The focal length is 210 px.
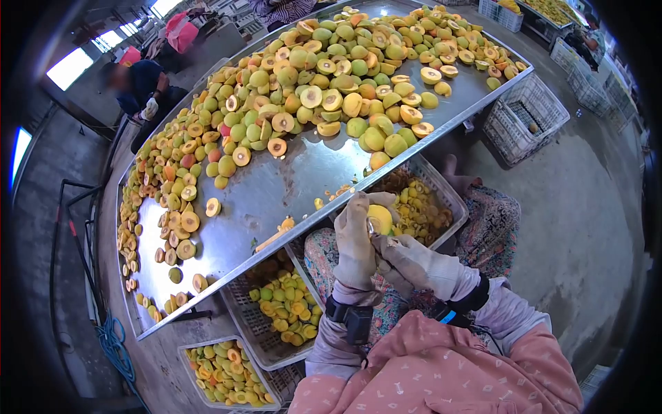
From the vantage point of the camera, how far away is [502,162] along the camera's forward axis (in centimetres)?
79.2

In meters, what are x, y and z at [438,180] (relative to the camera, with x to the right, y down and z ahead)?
(0.320, -0.075, 0.605)

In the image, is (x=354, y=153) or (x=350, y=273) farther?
(x=354, y=153)

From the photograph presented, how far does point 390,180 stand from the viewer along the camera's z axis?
0.770 metres

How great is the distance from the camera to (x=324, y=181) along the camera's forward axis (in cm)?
55.7

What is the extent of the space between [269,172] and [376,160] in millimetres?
315

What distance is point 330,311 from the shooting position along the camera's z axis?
1.000ft

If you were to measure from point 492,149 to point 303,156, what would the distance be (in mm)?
923

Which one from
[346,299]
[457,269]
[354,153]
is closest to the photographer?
[457,269]

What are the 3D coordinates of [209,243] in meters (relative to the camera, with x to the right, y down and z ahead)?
(-0.408, 0.128, 0.588)

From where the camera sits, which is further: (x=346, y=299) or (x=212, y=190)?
(x=212, y=190)

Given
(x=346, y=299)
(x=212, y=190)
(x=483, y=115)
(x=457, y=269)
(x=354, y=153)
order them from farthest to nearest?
(x=483, y=115), (x=212, y=190), (x=354, y=153), (x=346, y=299), (x=457, y=269)

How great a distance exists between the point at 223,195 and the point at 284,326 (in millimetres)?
555

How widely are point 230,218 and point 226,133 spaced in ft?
0.971

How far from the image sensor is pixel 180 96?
0.888 m

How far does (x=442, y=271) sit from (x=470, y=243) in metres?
0.278

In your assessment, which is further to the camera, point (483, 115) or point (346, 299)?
point (483, 115)

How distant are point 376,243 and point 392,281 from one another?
0.064m

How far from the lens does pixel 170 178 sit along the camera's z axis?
62.3cm

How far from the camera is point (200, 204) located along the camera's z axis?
64.2 centimetres

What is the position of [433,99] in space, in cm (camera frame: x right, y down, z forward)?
(29.1, -31.4, 52.9)

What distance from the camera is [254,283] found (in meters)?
0.818

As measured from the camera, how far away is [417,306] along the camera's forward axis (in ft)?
1.558
